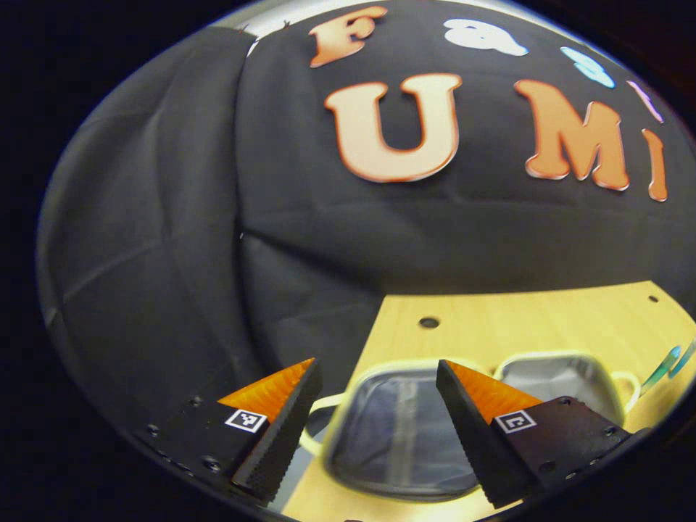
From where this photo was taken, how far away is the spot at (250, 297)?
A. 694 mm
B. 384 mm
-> A
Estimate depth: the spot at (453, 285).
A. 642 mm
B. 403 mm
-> A
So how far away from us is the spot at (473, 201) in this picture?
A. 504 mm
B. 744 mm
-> A
